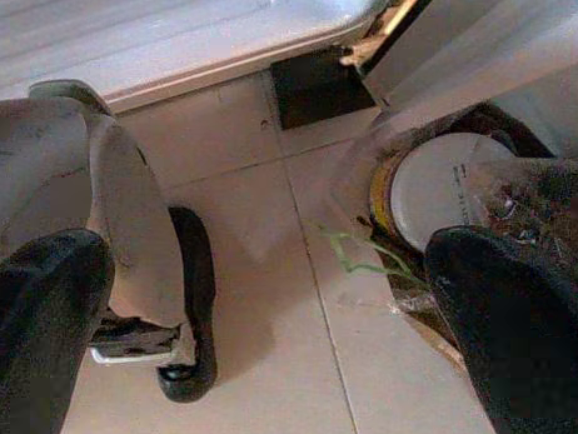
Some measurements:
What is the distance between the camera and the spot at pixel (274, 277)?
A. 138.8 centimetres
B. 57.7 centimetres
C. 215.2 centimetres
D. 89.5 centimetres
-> B
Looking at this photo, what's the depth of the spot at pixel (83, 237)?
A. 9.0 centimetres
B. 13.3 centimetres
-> A
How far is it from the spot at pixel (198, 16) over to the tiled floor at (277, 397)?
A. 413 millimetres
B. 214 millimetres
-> A
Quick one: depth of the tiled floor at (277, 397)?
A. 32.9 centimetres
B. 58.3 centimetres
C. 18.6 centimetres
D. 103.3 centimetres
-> B
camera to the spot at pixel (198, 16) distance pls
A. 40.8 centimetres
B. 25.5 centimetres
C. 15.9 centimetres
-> A
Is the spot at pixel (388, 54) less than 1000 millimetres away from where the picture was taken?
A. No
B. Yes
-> B
